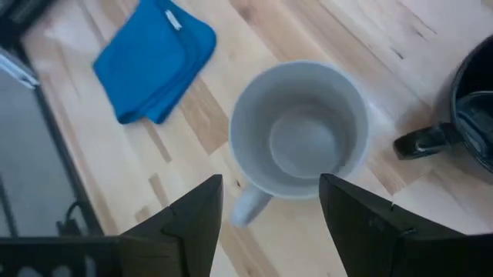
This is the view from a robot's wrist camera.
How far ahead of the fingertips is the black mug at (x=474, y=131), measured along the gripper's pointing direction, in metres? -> 0.112 m
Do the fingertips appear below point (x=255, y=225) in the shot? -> No
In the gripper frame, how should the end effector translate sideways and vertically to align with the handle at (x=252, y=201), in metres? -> 0.007 m to the left; 0.053 m down
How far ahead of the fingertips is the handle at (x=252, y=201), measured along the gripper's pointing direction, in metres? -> 0.064 m
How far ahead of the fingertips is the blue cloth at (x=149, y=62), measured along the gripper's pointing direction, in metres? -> 0.255 m
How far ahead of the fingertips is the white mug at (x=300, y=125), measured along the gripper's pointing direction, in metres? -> 0.165 m
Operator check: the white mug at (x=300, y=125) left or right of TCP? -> Right
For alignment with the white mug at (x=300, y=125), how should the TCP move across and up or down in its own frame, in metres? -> 0.047 m to the right; 0.025 m down
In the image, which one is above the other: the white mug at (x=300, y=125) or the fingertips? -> The white mug at (x=300, y=125)
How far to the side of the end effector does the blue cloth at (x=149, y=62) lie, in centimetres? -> 14.3 cm to the left
